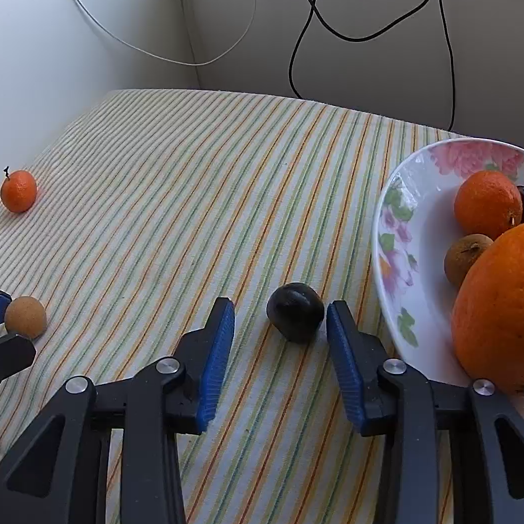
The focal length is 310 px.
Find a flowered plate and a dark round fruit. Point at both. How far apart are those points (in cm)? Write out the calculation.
Flowered plate: pixel (415, 226), depth ≈ 13.3 cm
Dark round fruit: pixel (295, 310), depth ≈ 11.6 cm
Offset in the image plane ≈ 6.5 cm
Depth offset = 13.3 − 11.6 = 1.7 cm
Distance = √(offset in the image plane² + depth offset²) = √(6.5² + 1.7²) = 6.7 cm
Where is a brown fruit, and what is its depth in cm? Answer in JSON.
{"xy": [25, 317], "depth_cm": 11.9}
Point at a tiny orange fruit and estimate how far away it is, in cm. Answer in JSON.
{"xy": [487, 206], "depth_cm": 12.1}
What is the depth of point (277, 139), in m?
0.21
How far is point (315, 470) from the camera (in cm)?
8.9
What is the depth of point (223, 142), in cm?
21.8
